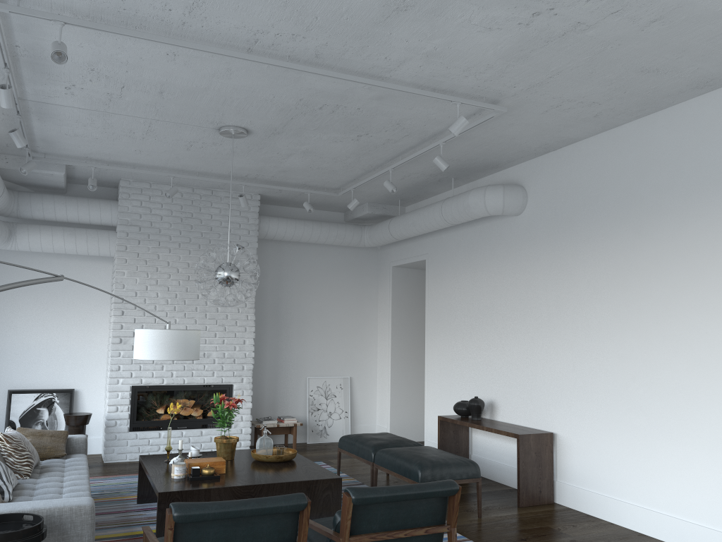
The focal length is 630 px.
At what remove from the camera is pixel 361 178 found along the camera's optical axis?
23.3 feet

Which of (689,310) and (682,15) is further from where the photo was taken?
(689,310)

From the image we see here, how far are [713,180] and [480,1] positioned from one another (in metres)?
2.27

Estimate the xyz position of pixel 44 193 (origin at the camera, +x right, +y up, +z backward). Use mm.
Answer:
(-3774, 928, -7445)

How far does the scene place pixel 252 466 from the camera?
495 cm

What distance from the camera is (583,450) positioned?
535cm

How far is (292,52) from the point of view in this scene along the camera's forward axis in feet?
13.0

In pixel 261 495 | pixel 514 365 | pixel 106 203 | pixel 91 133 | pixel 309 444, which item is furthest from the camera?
pixel 309 444

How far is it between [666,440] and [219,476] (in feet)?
10.8

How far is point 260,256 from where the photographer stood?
334 inches

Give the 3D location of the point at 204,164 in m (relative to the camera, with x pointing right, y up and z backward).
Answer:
(-1.66, 1.13, -6.60)

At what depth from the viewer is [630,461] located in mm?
4892

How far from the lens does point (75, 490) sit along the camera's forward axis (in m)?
4.11

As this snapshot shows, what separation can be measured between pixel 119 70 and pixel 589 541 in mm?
4699

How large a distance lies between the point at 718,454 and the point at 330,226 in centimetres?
539

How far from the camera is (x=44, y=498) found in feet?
12.8

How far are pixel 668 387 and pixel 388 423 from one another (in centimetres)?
461

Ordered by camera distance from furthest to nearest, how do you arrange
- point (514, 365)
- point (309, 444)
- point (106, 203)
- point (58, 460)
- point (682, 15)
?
point (309, 444), point (106, 203), point (514, 365), point (58, 460), point (682, 15)

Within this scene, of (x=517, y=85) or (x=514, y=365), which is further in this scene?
(x=514, y=365)

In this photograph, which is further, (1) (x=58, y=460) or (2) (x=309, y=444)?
(2) (x=309, y=444)

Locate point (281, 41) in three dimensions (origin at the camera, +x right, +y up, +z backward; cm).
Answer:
(-49, 140, -383)

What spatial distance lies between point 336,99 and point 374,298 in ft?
15.5

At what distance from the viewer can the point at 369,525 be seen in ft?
10.3
